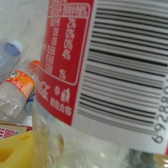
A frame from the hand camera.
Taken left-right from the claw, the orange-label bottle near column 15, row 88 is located 0.148m to the left.
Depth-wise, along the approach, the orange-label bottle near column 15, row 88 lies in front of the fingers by 0.196m.
